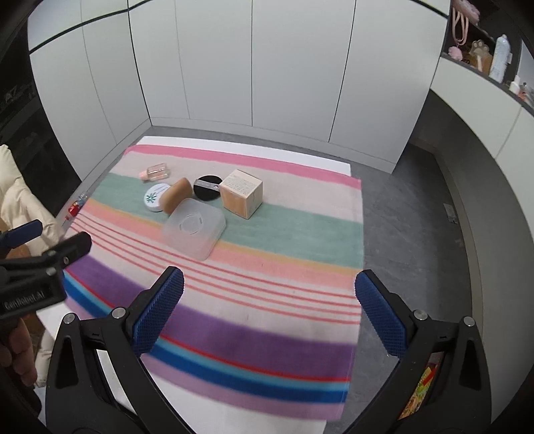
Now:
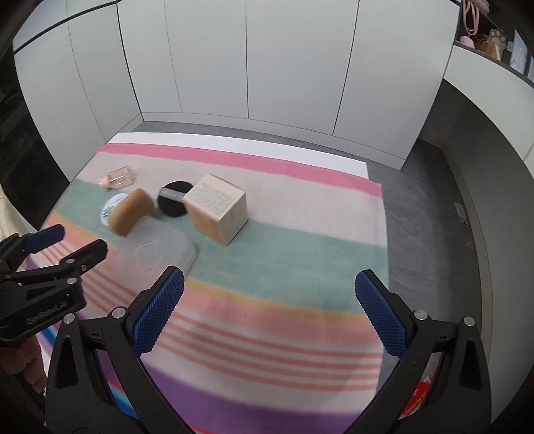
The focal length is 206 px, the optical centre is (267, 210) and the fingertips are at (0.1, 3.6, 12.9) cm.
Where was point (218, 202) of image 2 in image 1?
[245, 187]
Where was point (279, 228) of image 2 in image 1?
[284, 208]
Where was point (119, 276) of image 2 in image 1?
[165, 241]
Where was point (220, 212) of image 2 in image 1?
[246, 193]
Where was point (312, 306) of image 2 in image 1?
[308, 259]
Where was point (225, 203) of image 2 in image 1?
[249, 188]
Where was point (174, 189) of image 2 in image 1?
[206, 181]
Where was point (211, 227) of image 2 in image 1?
[239, 204]
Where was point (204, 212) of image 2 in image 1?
[235, 193]
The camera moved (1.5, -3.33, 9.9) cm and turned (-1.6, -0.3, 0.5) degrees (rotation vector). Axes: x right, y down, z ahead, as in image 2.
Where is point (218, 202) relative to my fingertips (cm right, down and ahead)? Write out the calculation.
Same point in image 1: (245, 187)
Lens distortion: small
Without the rotation = (245, 187) rotated by (1.6, 0.3, -0.5) degrees = (246, 181)
Shift in x = 246 - 218 = 28 px
Pixels from centre = 246 - 267 = -21 px
Depth = (focal length * move right - pixels from centre * move ahead) / shift = (206 * 1.5 - (-21) * 9.9) / 28 = (309 - (-207.9)) / 28 = 516.9 / 28 = 18.5 cm
Right of the camera = (x - centre x) * depth / focal length = (218 - 267) * 18.5 / 206 = -4.4 cm
Down from the camera = (y - centre y) * depth / focal length = (202 - 210) * 18.5 / 206 = -0.7 cm
Offset = (right, down, depth) - fingertips = (-4.4, -0.7, 18.5) - (0.1, 3.6, 12.9) = (-4.5, -4.3, 5.6) cm
Would closing now pinch that exact spot? no
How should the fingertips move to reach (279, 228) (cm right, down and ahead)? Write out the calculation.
Same point in image 1: (284, 208)
Lens distortion: small
Without the rotation = (284, 208) rotated by (1.6, 0.3, -0.5) degrees = (285, 202)
Shift in y = 202 - 228 = -26 px
Pixels from centre = 202 - 210 = -8 px
Depth = (focal length * move down - pixels from centre * move ahead) / shift = (206 * (-3.33) - (-8) * 9.9) / (-26) = (-685.98 - (-79.2)) / (-26) = -606.78 / (-26) = 23.3 cm
Right of the camera = (x - centre x) * depth / focal length = (279 - 267) * 23.3 / 206 = 1.4 cm
Down from the camera = (y - centre y) * depth / focal length = (228 - 210) * 23.3 / 206 = 2.0 cm
Offset = (right, down, depth) - fingertips = (1.4, 2.0, 23.3) - (0.1, 3.6, 12.9) = (1.3, -1.6, 10.4) cm
Would closing now pinch that exact spot? no
